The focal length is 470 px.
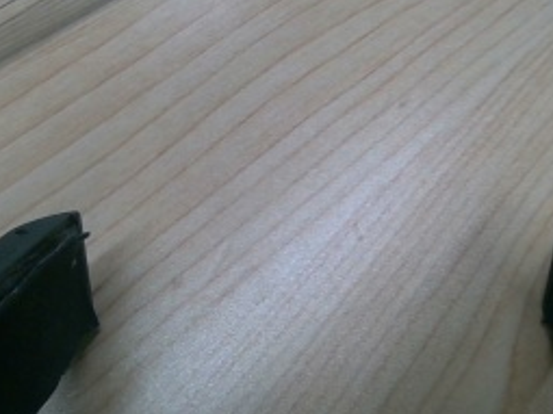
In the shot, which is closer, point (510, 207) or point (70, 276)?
point (70, 276)

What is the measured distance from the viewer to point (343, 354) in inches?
3.64

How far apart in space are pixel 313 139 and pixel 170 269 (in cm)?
4.6

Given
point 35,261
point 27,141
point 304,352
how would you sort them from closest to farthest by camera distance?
point 35,261, point 304,352, point 27,141

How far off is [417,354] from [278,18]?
3.75 inches

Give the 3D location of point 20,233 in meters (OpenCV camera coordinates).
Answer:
(-0.041, 0.004, 0.074)

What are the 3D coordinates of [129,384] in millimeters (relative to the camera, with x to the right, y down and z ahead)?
(-28, 34, 90)

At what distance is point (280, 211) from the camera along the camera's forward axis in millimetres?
106

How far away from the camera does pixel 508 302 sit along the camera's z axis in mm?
97

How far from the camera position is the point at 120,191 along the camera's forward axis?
108 mm

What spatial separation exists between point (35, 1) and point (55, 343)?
109 millimetres

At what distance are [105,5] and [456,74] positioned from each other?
0.10 m

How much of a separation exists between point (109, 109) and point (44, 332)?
0.07 meters

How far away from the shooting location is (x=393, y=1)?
13.6 cm

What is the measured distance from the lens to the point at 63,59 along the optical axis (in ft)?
0.41

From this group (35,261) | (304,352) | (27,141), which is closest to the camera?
(35,261)

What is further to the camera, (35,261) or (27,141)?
(27,141)

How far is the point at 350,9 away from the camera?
13.4cm

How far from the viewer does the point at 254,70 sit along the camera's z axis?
0.12m

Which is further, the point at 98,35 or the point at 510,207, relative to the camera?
the point at 98,35

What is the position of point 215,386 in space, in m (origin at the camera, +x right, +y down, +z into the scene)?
(-0.012, 0.034, 0.090)

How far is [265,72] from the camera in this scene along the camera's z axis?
4.87 inches

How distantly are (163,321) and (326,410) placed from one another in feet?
0.12
